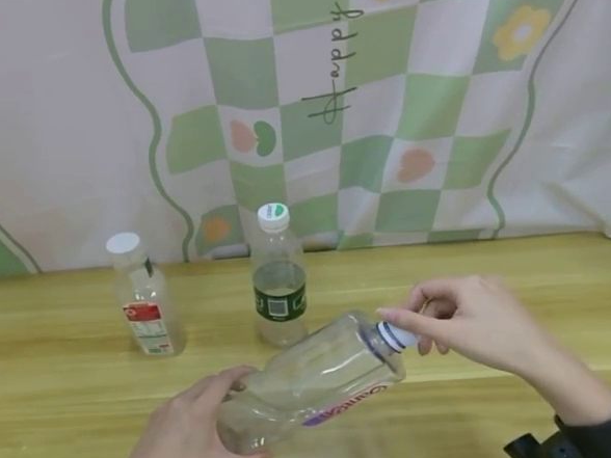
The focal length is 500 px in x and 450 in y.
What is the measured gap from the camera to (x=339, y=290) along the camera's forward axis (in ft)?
2.42

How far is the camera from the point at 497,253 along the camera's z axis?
2.614ft

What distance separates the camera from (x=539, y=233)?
820mm

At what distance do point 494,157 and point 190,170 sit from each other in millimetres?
410

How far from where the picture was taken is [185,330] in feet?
2.22

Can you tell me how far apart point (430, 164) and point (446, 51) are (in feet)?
0.52

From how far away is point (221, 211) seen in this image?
0.74 metres

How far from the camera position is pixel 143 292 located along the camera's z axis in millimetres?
572

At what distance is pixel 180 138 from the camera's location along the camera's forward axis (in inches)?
24.98

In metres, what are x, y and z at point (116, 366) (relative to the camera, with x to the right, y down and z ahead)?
(-0.256, 0.207, 0.638)

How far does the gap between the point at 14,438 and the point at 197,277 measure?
0.35m

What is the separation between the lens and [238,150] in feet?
2.17

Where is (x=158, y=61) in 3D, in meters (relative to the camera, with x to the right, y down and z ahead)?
(-0.166, -0.208, 0.565)

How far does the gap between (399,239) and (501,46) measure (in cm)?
32.8

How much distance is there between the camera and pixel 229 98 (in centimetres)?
61.2

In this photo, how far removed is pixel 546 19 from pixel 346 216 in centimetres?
35.1

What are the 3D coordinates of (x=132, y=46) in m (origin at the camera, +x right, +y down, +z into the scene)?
(-0.189, -0.220, 0.547)

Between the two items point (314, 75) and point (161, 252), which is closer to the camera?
point (314, 75)

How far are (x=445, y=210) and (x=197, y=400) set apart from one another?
48.1 centimetres
